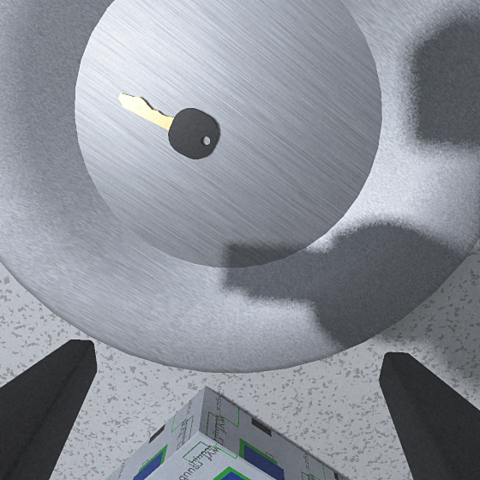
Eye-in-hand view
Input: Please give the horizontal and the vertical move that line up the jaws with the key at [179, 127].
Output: 27 mm to the left, then 44 mm up.
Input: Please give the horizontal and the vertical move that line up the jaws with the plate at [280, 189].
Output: 17 mm to the right, then 17 mm up.
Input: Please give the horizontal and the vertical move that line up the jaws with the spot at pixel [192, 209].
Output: 23 mm to the left, then 7 mm up.
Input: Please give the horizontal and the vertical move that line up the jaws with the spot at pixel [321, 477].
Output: 47 mm to the right, then 158 mm down.
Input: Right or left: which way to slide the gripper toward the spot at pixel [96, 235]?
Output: Left.
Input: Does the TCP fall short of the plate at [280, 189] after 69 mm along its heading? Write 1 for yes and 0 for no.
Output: 1
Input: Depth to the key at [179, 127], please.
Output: Approximately 168 mm.
